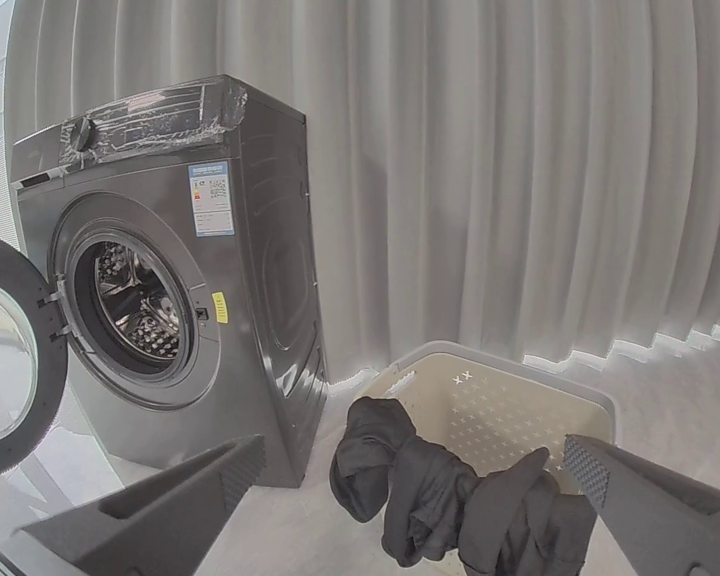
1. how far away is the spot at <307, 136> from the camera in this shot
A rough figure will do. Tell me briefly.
From the lens, the spot at <307, 136> is about 81cm away.
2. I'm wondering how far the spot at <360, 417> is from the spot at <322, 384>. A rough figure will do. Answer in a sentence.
The distance of the spot at <322, 384> from the spot at <360, 417> is about 55cm.
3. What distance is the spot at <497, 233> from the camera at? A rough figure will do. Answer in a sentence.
Looking through the camera, the spot at <497, 233> is about 92cm away.
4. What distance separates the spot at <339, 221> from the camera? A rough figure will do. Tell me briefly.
The spot at <339, 221> lies at roughly 92cm from the camera.
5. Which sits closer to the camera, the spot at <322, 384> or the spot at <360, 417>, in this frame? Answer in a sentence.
Checking the spot at <322, 384> against the spot at <360, 417>, the one with less depth is the spot at <360, 417>.
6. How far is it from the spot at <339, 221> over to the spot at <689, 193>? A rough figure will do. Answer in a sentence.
From the spot at <339, 221> to the spot at <689, 193> it is 120cm.
